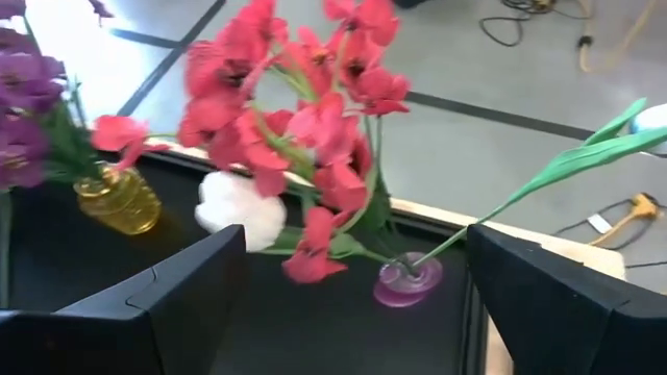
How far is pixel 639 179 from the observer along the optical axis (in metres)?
1.497

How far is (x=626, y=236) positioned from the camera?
136.4 cm

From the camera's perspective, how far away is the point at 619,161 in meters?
1.544

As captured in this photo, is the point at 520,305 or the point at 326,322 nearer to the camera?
the point at 520,305

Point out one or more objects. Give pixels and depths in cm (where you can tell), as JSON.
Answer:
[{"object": "pink vase", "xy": [408, 281], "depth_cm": 37.8}, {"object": "white bud", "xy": [239, 208]}, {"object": "green leaf", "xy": [568, 161], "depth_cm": 25.3}]

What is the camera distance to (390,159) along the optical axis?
4.980 ft

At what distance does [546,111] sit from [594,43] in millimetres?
681

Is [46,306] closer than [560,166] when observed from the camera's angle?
No

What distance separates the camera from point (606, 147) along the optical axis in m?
0.238

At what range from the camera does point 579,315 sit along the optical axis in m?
0.065

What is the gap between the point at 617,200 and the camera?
1447 millimetres

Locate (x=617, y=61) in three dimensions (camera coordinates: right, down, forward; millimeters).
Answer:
(1584, -683, 1853)

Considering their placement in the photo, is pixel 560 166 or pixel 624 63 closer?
pixel 560 166

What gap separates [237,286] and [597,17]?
2.768m

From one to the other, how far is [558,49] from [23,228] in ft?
7.864

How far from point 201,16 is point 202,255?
7.706 feet

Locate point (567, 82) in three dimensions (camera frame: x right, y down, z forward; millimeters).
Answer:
(1253, -545, 1778)

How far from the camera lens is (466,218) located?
1.538ft
